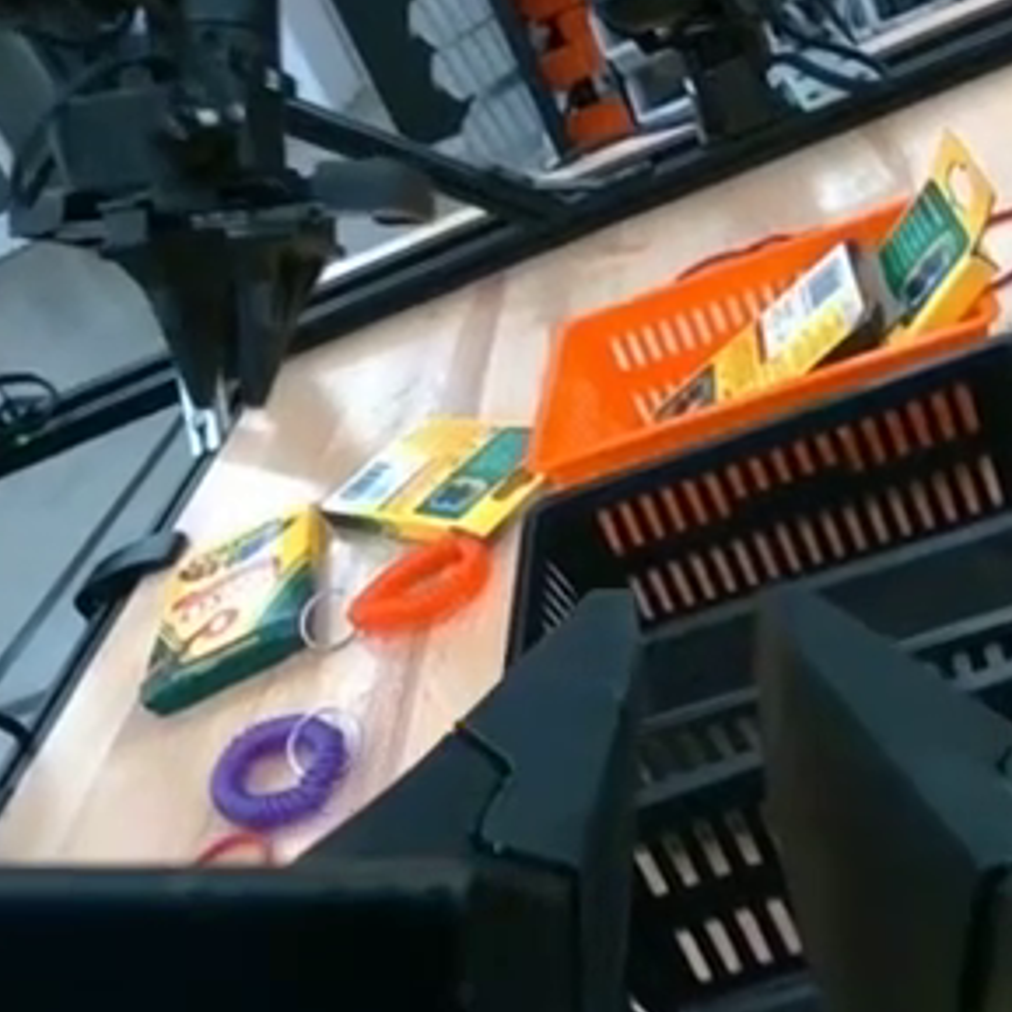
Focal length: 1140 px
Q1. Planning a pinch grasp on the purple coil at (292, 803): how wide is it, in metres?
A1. approx. 0.05 m

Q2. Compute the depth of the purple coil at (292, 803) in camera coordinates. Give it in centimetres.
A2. approx. 36 cm

